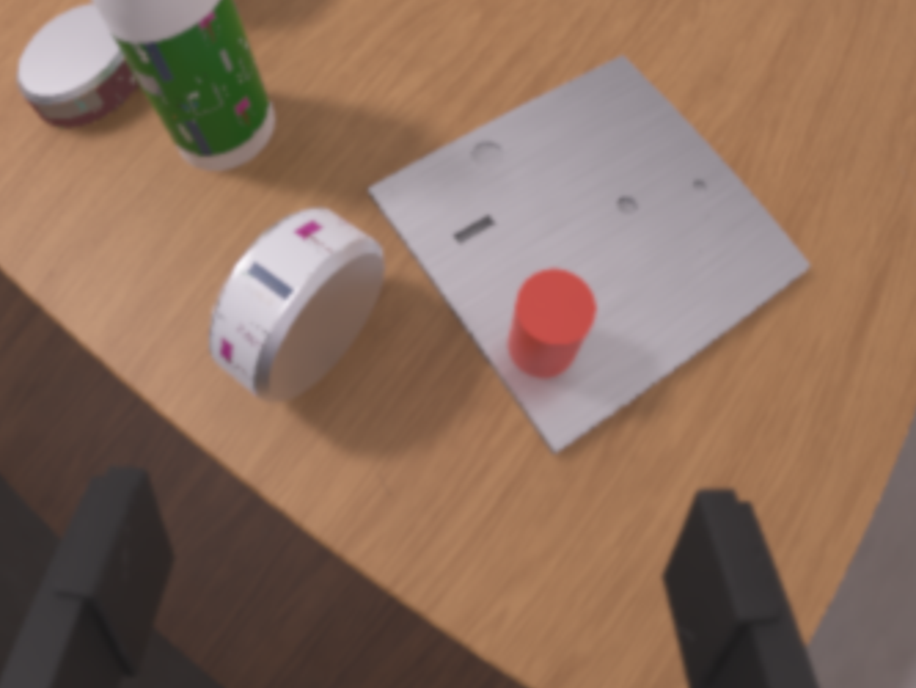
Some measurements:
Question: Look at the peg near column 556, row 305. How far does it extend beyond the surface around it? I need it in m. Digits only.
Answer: 0.049

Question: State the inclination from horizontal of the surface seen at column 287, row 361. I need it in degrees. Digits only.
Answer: 89

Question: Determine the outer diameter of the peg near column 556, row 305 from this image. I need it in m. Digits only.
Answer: 0.034

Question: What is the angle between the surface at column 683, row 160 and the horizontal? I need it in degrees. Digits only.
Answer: 0

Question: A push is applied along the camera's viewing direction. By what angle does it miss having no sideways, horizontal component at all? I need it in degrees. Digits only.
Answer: 19

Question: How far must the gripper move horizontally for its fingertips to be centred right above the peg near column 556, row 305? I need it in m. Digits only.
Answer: 0.113

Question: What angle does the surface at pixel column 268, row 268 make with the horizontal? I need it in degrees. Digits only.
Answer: 4

